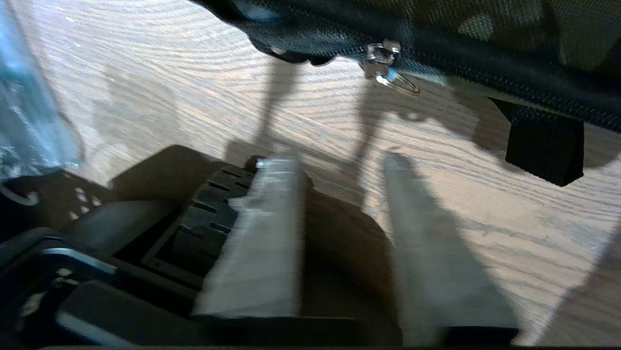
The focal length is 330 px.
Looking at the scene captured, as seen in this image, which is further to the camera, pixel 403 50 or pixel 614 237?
pixel 614 237

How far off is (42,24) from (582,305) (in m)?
0.684

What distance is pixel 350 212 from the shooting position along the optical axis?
1.285 ft

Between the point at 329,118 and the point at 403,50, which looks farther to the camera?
the point at 329,118

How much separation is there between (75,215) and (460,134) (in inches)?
26.08

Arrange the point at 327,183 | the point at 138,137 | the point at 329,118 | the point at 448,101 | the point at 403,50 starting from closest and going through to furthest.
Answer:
the point at 403,50
the point at 448,101
the point at 329,118
the point at 327,183
the point at 138,137

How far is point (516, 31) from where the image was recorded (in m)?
0.096

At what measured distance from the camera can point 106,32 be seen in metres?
0.351

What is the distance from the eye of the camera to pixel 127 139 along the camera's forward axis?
0.442 m

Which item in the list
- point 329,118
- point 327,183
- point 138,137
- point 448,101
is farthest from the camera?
point 138,137

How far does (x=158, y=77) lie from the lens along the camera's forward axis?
36.5 cm

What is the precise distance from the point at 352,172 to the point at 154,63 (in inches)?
9.48

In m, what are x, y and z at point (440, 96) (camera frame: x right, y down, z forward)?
(0.111, -0.067, 0.283)

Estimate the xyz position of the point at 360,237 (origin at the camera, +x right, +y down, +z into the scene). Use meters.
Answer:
(0.063, 0.079, 0.411)

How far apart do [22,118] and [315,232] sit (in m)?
0.408

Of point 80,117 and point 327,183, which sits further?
point 80,117

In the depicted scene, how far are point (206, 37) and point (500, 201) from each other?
12.91 inches

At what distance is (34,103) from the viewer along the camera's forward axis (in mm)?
433

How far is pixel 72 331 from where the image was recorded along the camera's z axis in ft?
0.687

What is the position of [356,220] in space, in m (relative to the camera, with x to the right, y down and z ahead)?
(0.055, 0.055, 0.396)

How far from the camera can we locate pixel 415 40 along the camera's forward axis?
10.8 cm

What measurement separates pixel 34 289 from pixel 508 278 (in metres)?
0.454

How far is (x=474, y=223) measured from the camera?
34.6 cm
